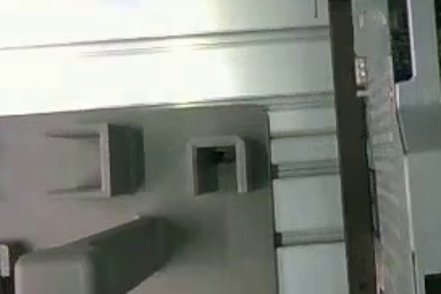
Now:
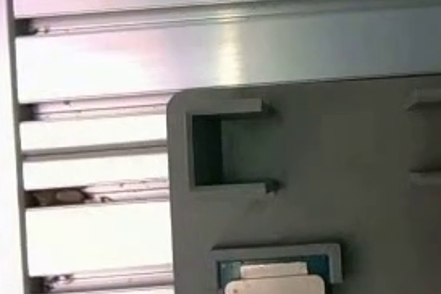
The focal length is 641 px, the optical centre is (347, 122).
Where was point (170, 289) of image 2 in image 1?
out of view
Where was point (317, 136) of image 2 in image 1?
[3, 159]
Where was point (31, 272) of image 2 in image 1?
out of view
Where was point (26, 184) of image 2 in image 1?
out of view
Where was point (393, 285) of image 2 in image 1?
hidden
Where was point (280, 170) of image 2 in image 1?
out of view
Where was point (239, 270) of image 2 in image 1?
out of view
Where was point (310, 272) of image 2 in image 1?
out of view
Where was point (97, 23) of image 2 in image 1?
out of view
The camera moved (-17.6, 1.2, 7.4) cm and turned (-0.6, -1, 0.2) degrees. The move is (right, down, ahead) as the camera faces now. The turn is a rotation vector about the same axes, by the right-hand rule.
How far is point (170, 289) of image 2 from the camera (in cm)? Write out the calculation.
Same point in image 1: out of view, so can't triangulate
Estimated depth ≈ 29.0 cm
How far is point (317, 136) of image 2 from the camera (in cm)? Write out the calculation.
Same point in image 1: (3, 159)
Lens distortion: small
Corrected for the turn = (3, 159) rotated by (0.6, 1, -0.2) degrees = (18, 153)
Disparity in x = 18 − 317 = -299 px
Pixels from centre = 18 − 347 = -329 px
Depth = (focal length × move right − pixels from centre × move ahead) ÷ disparity = (641 × (-17.6) − (-329) × 7.4) ÷ (-299) = (-11281.6 − (-2434.6)) ÷ (-299) = -8847 ÷ (-299) = 29.6 cm
